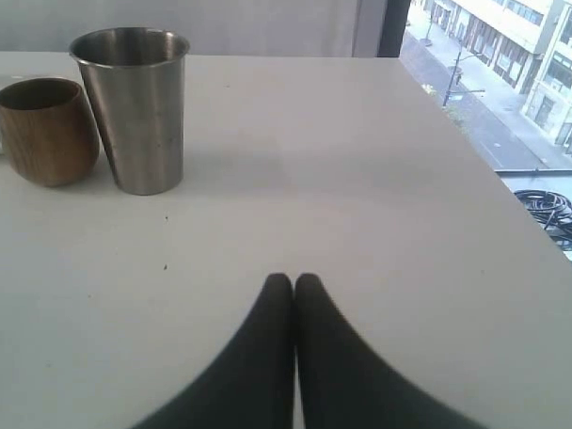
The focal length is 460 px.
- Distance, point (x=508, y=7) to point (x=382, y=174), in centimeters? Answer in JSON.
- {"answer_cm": 193.9}
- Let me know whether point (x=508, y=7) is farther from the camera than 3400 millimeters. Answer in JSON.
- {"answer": false}
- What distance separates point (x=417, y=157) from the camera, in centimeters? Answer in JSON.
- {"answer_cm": 51.6}
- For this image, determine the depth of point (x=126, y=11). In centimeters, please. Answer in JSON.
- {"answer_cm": 70.3}
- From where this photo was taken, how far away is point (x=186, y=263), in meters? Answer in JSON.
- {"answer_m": 0.352}
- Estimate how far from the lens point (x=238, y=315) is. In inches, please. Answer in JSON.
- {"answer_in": 12.4}
